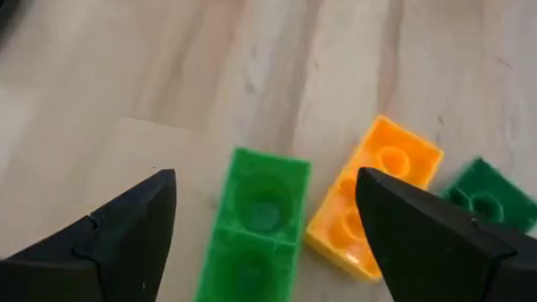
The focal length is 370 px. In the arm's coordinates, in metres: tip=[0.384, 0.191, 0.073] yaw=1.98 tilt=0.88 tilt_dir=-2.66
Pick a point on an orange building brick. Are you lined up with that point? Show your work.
Orange building brick: pixel (393, 151)
Going straight down, the gripper lands at: (264, 212)
Error right in the image ~ 0.056 m
Error up in the image ~ 0.028 m
Image right, in the arm's axes = (cos(yaw), sin(yaw)) = (cos(1.98), sin(1.98)) = (-0.398, 0.917)
Image up, in the arm's axes = (-sin(yaw), cos(yaw)) = (-0.917, -0.398)
Move = error right * image right + error up * image up = 0.056 * (-0.398, 0.917) + 0.028 * (-0.917, -0.398) = (-0.048, 0.040) m
Goal = tip + move = (0.384, 0.191) + (-0.048, 0.040) = (0.336, 0.231) m
Distance to move = sqrt((-0.048)**2 + 0.040**2) = 0.062 m
Lined up (within 0.02 m)? 0.062 >= 0.02, so no
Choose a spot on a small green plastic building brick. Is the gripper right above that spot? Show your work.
Small green plastic building brick: pixel (246, 277)
Going straight down, the gripper lands at: (264, 212)
Error right in the image ~ -0.007 m
Error up in the image ~ -0.022 m
Image right, in the arm's axes = (cos(yaw), sin(yaw)) = (cos(1.98), sin(1.98)) = (-0.398, 0.917)
Image up, in the arm's axes = (-sin(yaw), cos(yaw)) = (-0.917, -0.398)
Move = error right * image right + error up * image up = -0.007 * (-0.398, 0.917) + (-0.022) * (-0.917, -0.398) = (0.023, 0.002) m
Goal = tip + move = (0.384, 0.191) + (0.023, 0.002) = (0.407, 0.193) m
Distance to move = sqrt(0.023**2 + 0.002**2) = 0.023 m
Lined up (within 0.02 m)? 0.023 >= 0.02, so no
